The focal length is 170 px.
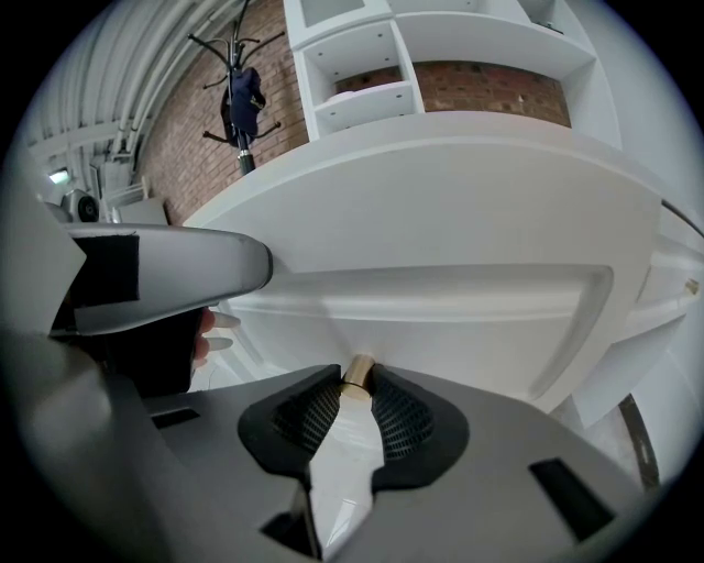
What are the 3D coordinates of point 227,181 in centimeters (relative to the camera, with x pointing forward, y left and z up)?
(85.0, 85.9, 67.5)

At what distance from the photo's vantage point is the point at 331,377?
9.5 cm

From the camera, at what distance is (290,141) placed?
2.109 ft

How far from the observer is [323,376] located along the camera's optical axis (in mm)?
90

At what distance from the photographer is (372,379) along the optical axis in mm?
100

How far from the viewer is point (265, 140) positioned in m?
0.662

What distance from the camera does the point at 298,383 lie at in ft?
0.255

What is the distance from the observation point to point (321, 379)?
0.283 ft

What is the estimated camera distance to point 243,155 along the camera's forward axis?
41.3 centimetres

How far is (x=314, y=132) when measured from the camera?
1.150ft
